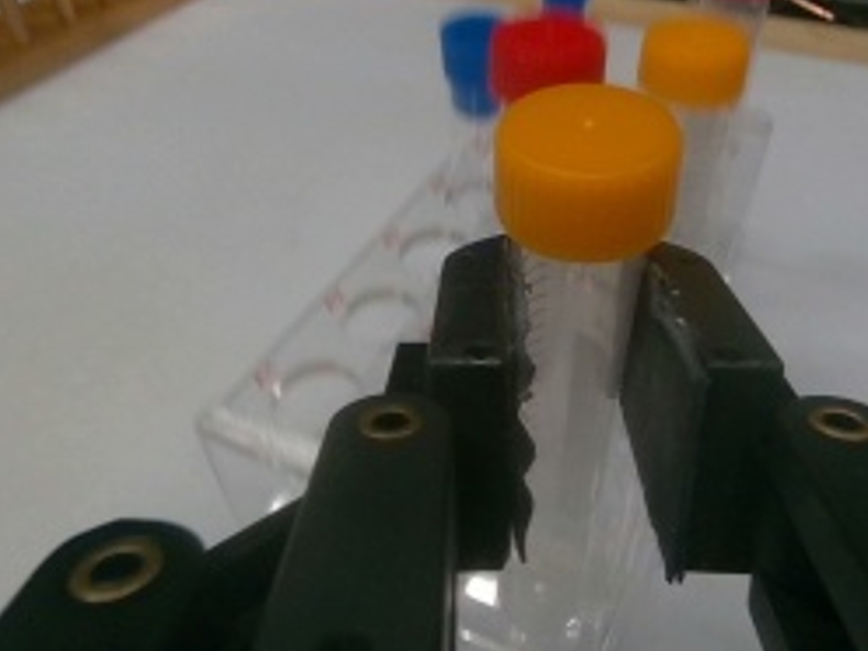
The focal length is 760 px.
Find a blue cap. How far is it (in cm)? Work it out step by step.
Location: (467, 29)
Edges: (470, 12), (470, 113)
Size in the image = 113 - 12 = 101 px
True size ≈ 2.1 cm
Depth = focal length × true size / size in the image = 760 × 2.1 / 101 = 15.8 cm
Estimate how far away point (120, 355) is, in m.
0.25
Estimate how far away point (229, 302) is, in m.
0.27
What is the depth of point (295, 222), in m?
0.31
